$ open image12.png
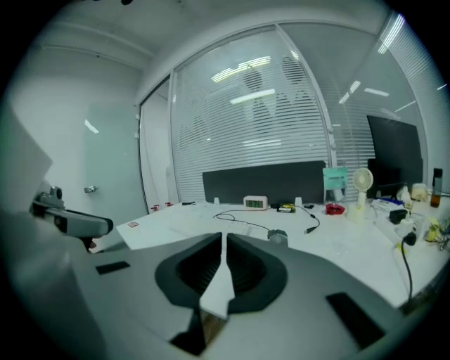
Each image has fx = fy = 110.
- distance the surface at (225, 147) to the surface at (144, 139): 74.9 inches.
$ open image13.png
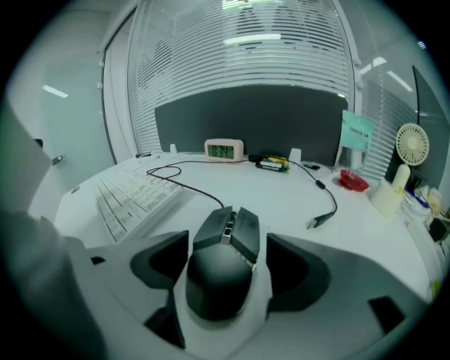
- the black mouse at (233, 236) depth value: 3.7 inches.
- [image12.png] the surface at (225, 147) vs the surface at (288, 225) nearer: The surface at (288, 225).
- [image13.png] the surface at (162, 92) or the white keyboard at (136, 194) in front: The white keyboard at (136, 194).
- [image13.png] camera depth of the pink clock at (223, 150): 13.8 inches.
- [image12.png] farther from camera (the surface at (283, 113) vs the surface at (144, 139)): The surface at (144, 139).
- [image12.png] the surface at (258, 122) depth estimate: 25.3 inches.
